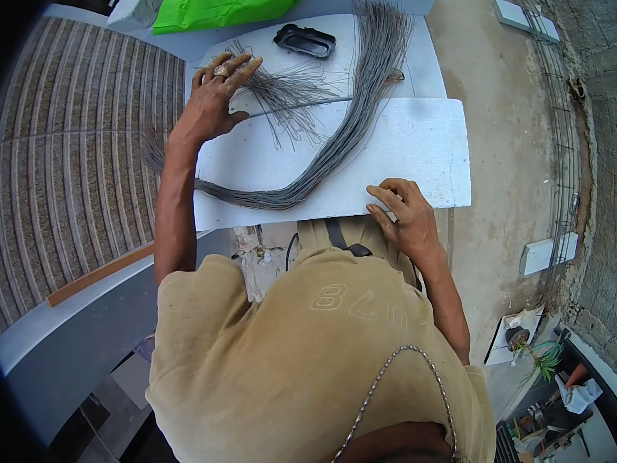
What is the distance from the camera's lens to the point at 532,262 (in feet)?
3.404

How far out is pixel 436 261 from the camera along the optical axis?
31.6 centimetres

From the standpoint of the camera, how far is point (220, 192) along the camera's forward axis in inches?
15.66

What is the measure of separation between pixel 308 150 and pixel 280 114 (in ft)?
0.274

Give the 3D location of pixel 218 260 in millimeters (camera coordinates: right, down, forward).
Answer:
(-107, 34, 266)

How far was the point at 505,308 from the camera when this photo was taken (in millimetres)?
1221

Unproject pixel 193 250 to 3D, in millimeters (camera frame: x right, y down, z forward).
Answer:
(-178, 29, 336)

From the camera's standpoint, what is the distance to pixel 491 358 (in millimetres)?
1342

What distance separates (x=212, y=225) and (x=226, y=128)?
0.730 ft

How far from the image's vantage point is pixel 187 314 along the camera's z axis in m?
0.198

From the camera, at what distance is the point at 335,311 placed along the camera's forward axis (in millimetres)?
213

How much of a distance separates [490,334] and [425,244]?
1732 millimetres

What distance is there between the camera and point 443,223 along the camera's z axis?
1197 mm

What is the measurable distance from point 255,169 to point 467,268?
1.390 metres

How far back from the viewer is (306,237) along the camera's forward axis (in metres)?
0.461

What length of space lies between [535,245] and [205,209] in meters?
1.759

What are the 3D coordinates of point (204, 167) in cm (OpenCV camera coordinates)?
(-21.0, -12.4, 43.0)
